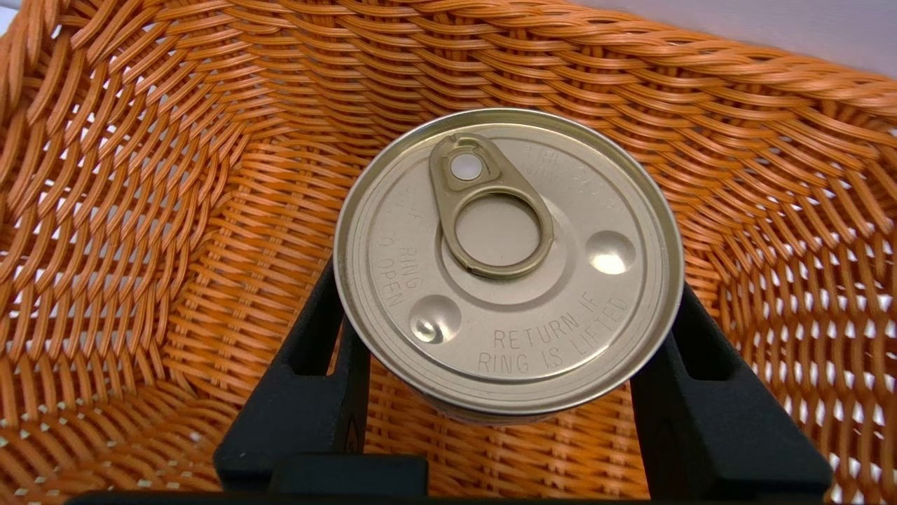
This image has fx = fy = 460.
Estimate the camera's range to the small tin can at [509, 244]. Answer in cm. 8.8 cm.
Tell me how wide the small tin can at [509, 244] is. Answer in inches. 2.6 in.
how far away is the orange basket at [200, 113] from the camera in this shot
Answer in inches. 7.6 in.
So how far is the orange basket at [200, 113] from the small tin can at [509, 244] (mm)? 170 mm.
